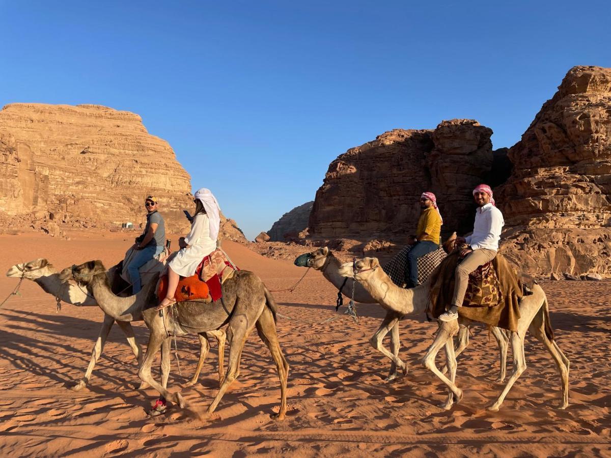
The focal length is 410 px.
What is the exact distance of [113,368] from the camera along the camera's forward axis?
263 inches

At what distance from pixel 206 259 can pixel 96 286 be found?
1.62m

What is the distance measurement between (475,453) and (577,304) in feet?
42.3

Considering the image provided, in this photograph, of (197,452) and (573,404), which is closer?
(197,452)

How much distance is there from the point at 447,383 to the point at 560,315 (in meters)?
9.09

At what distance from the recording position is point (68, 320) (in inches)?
473

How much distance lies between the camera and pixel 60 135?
7544cm

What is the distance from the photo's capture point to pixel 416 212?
5072 cm

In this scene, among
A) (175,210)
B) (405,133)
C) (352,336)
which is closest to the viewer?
(352,336)

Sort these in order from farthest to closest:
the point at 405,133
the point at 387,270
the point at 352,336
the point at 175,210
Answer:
the point at 175,210 → the point at 405,133 → the point at 352,336 → the point at 387,270

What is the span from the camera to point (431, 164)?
168 feet

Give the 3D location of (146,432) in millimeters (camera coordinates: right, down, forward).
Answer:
(-1590, 2039, 4078)

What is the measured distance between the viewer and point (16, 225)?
1444 inches

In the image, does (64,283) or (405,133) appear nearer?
(64,283)

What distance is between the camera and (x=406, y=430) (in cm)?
410

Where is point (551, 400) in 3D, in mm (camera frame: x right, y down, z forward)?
(2989, 2090, 4949)

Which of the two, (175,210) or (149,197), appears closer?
(149,197)

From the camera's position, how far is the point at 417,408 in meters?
4.73

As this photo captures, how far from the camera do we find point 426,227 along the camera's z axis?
6.13 metres

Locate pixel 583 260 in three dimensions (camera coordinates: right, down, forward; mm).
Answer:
(17260, 1978, 25281)

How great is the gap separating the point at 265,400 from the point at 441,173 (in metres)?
48.0

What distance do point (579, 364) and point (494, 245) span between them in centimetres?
349

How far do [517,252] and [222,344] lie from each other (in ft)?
82.0
